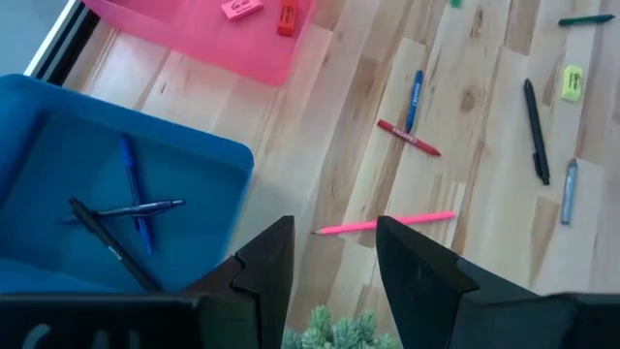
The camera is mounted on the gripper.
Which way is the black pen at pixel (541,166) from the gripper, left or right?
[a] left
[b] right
b
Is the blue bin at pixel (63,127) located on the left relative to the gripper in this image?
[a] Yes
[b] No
a
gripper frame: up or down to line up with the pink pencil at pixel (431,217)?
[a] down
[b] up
a
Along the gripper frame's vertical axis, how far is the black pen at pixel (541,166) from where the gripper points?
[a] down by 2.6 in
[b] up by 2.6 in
a
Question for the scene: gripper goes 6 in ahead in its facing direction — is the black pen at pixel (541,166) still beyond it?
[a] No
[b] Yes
b
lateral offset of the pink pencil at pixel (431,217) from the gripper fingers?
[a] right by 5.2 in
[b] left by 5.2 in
a
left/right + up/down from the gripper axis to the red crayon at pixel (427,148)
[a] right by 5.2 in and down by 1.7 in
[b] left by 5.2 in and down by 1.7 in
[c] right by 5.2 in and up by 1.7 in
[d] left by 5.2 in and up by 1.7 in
a
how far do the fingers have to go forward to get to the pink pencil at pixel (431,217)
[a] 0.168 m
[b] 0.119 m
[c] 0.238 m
c
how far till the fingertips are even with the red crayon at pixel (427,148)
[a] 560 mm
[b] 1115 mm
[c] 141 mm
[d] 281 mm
d
